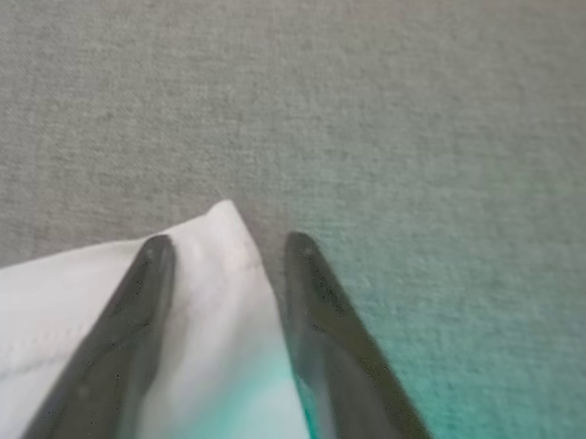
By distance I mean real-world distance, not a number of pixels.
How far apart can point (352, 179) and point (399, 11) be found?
0.057 meters

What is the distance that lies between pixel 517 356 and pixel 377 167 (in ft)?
0.150

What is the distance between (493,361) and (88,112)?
97mm

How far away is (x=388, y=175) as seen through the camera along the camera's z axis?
108 mm

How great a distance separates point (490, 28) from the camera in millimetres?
132

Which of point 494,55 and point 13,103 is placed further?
point 494,55

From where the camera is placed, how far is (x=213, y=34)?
121 millimetres

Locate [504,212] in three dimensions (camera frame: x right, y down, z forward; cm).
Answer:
(4.4, -0.2, 10.6)

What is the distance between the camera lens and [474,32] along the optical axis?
0.430 ft

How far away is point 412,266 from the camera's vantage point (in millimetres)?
100

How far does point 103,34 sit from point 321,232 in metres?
0.075

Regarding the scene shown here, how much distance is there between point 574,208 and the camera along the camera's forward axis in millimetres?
109

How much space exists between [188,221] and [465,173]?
0.201 ft

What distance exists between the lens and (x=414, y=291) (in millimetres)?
97

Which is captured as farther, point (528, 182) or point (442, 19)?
point (442, 19)

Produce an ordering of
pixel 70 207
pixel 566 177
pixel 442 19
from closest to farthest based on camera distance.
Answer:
pixel 70 207, pixel 566 177, pixel 442 19

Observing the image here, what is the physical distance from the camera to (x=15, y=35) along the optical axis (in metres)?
0.110

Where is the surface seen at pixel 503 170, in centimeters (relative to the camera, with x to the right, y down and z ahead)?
(4.5, -1.1, 11.1)

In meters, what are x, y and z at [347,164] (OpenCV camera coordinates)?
(0.012, -0.012, 0.108)

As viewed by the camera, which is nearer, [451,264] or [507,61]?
[451,264]

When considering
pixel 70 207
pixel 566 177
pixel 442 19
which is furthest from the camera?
pixel 442 19

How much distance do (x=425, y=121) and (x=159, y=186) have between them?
64 millimetres

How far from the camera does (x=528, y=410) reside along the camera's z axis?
9.1cm
